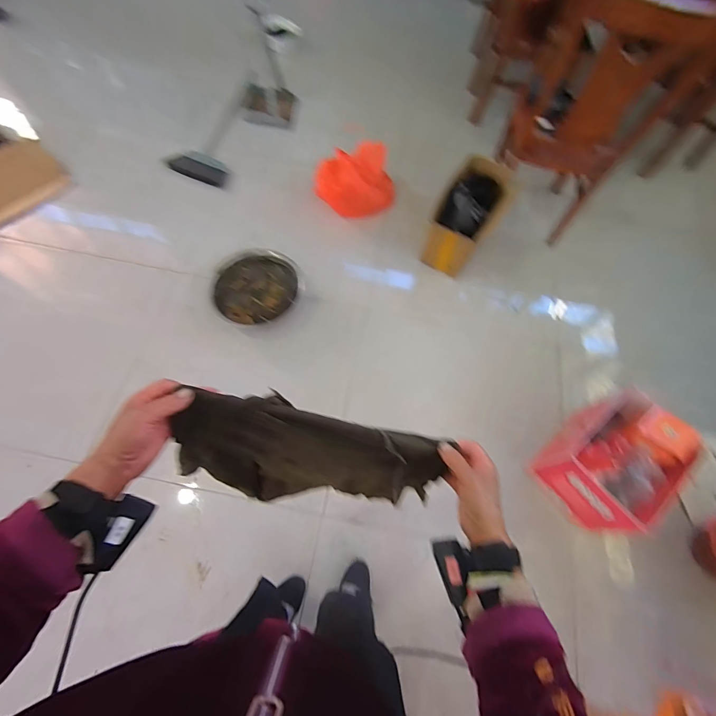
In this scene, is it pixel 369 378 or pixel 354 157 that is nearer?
pixel 369 378

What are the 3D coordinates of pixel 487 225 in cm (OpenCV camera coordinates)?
(54.1, -55.2, 149.8)

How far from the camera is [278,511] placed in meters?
1.279

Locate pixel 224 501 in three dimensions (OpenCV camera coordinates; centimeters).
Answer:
(-44.0, 47.4, 118.7)

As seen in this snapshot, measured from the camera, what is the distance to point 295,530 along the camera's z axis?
4.221 feet

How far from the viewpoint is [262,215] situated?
1666mm

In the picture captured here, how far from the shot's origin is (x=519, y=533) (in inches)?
50.37

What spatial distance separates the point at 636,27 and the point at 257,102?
173.7 centimetres

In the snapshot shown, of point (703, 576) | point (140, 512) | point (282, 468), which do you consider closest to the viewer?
point (140, 512)

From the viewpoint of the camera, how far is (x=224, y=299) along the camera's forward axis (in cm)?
137.3

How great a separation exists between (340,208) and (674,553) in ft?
5.971

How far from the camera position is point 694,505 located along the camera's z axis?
1.289m

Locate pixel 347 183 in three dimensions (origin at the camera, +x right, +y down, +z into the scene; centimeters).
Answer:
(-4.7, -79.5, 163.7)

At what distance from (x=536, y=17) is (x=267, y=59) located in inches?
56.77

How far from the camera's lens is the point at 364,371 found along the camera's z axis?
4.780ft

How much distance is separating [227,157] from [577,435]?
2224mm

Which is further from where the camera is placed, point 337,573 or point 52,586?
point 337,573

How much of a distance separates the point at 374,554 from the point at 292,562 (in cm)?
30.0

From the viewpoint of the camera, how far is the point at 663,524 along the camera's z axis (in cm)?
126.7

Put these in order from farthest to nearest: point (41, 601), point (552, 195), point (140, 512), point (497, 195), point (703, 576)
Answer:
point (552, 195) > point (497, 195) > point (703, 576) > point (140, 512) > point (41, 601)

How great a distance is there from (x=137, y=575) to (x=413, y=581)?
32.55 inches

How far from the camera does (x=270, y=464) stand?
633mm

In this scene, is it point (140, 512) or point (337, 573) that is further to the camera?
point (337, 573)
